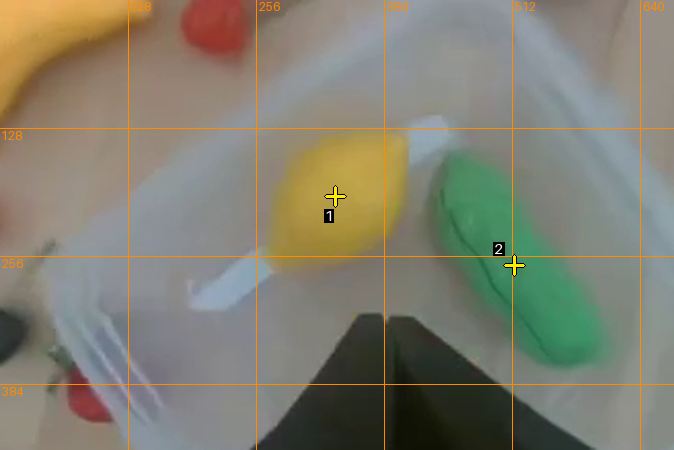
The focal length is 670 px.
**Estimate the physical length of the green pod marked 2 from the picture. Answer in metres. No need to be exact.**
0.09

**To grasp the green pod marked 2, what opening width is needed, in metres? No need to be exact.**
0.03

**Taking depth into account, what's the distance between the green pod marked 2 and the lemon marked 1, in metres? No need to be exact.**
0.07

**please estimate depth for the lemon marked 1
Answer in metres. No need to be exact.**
0.22

